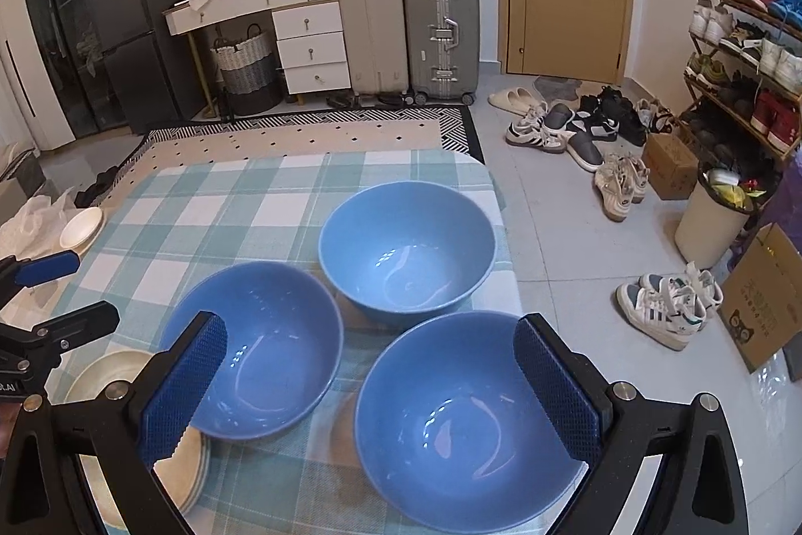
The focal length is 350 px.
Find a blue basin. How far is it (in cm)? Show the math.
Pixel: (406, 250)
Edges: (345, 295), (471, 200)
Span in pixels = sqrt((471 - 345)^2 + (295 - 200)^2) = 158 px
Actual span ≈ 18.5 cm
Distance = focal length * actual span / span in pixels = 350 * 18.5 / 158 = 41.0 cm
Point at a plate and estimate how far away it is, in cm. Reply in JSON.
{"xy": [181, 472], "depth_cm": 26.7}
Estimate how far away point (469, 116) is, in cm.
184.1
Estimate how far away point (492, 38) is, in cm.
215.8
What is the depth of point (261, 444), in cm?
30.2
